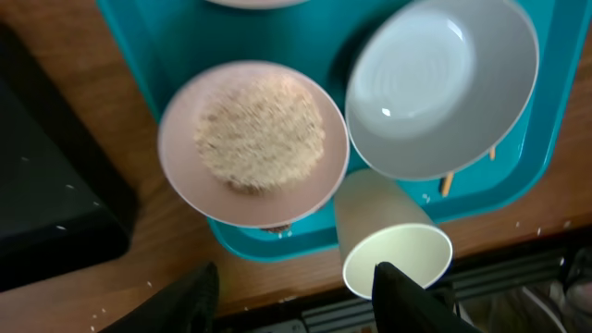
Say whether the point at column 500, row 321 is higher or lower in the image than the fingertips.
lower
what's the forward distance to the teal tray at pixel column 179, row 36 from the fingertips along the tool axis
141 millimeters
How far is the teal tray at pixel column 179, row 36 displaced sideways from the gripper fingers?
76 millimeters to the left
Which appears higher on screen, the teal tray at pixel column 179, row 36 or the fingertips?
the teal tray at pixel column 179, row 36
